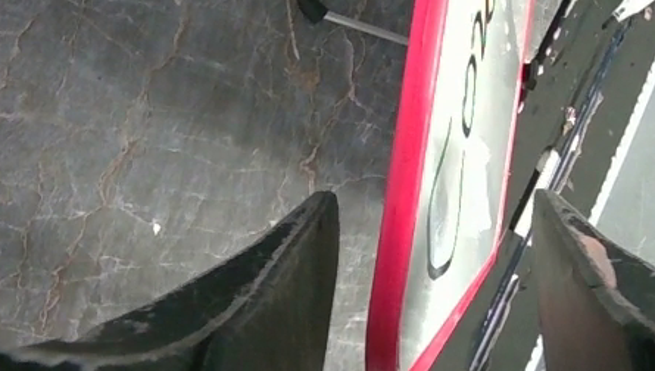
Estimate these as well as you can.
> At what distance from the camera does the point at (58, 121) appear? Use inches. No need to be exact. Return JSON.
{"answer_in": 11}
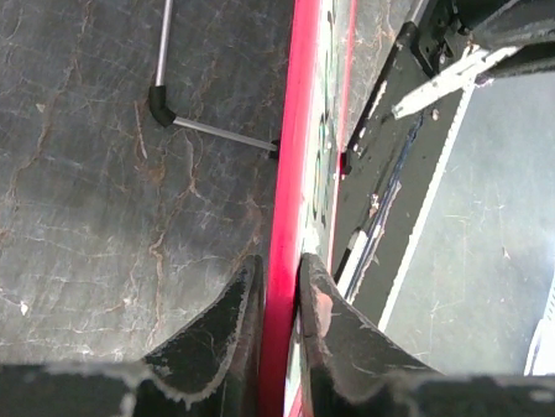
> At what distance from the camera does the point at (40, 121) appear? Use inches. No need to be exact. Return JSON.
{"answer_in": 11}
